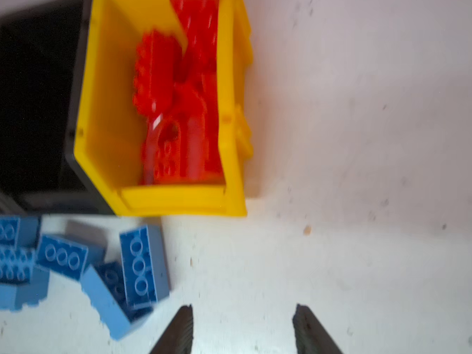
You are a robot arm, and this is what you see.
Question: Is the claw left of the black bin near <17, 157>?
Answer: no

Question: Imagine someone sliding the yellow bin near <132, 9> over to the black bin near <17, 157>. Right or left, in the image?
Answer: left

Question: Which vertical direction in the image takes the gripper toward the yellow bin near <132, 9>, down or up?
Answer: up

